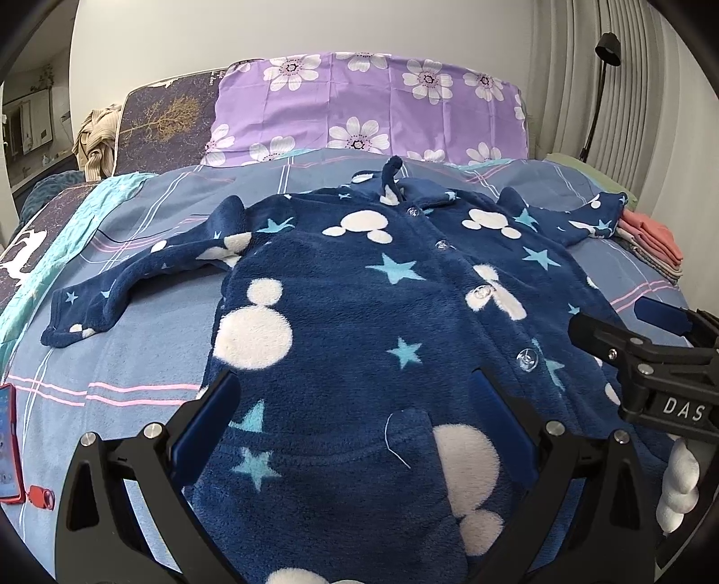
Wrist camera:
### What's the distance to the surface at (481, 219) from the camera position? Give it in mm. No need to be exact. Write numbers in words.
three hundred seventy-two millimetres

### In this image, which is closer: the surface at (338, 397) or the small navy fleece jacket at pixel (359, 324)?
the surface at (338, 397)

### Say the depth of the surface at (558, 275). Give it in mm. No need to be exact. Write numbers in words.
two hundred seventy-one millimetres

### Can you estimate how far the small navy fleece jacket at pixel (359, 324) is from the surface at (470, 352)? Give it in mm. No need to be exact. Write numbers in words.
eighty-five millimetres

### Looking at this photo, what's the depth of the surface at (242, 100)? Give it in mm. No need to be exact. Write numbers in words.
eight hundred forty-three millimetres

